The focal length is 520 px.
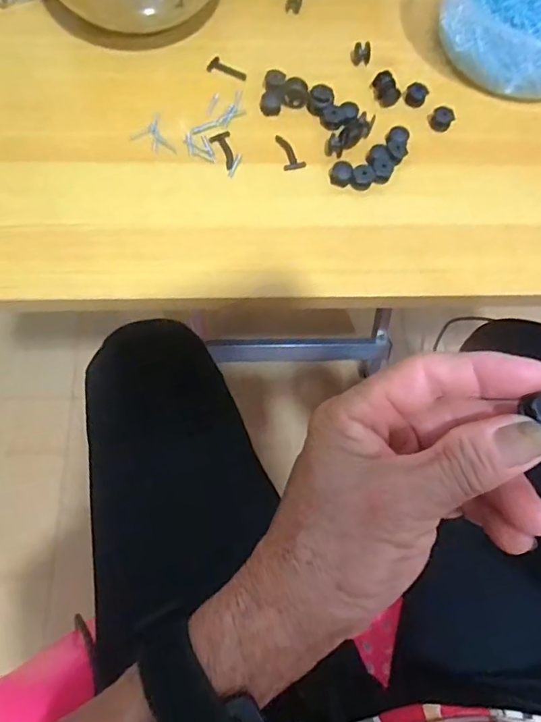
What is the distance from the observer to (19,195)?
31.4cm

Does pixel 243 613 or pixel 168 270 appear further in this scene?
pixel 168 270

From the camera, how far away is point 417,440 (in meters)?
0.203

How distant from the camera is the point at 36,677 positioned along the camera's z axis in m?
0.261

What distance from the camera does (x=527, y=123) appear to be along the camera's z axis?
35.5cm

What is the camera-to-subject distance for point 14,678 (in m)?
0.260

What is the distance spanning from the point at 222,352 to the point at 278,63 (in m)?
0.489

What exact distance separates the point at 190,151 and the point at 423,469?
248 millimetres

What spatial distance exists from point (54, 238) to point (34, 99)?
109 mm

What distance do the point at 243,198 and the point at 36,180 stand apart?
12.8 cm

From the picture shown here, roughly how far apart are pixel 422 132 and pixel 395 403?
0.227 meters

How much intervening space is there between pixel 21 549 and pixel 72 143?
0.596 m

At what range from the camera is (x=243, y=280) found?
0.973ft

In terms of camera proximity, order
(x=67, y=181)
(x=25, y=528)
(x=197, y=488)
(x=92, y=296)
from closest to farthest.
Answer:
1. (x=92, y=296)
2. (x=67, y=181)
3. (x=197, y=488)
4. (x=25, y=528)

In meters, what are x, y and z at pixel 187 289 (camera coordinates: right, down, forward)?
(-0.047, -0.041, 0.294)

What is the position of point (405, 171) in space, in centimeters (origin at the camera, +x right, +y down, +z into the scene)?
(8.6, -12.1, 33.0)

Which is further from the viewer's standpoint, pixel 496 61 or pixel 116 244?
pixel 496 61

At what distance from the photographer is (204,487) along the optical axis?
40.9 centimetres

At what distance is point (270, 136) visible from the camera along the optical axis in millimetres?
331

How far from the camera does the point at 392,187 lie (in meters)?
0.326

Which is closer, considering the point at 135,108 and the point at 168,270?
the point at 168,270

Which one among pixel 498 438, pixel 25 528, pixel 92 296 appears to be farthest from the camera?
pixel 25 528

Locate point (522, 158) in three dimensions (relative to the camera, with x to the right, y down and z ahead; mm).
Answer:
(170, -136, 349)
